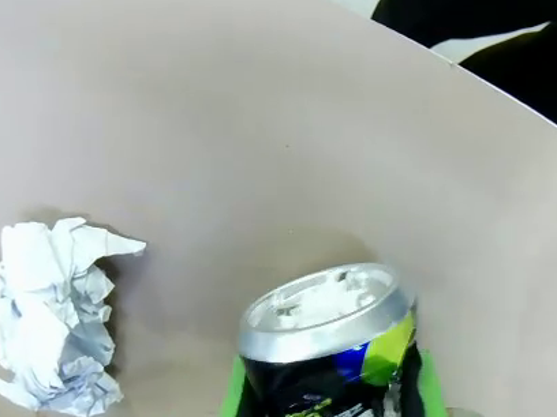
What's the camera's distance to the paper wad seen at 47,314?
A. 17.9 cm
B. 25.8 cm
C. 8.6 cm
D. 12.4 cm
D. 12.4 cm
What depth would a depth sensor at the camera report for the dark can seen at 333,368?
A. 6.7 cm
B. 12.1 cm
C. 3.7 cm
D. 22.0 cm
B. 12.1 cm
i need the depth for point 419,102
A. 7.6 cm
B. 15.7 cm
C. 32.7 cm
D. 67.9 cm
B. 15.7 cm
Which one is farther, camera-wise: point 266,326 or point 198,280?
A. point 266,326
B. point 198,280
B. point 198,280
Depth reading at point 519,286?
A. 8.5 cm
B. 16.4 cm
C. 2.2 cm
D. 4.4 cm
B. 16.4 cm
What depth does the camera see point 295,145 at?
A. 15.6 cm
B. 9.6 cm
A. 15.6 cm
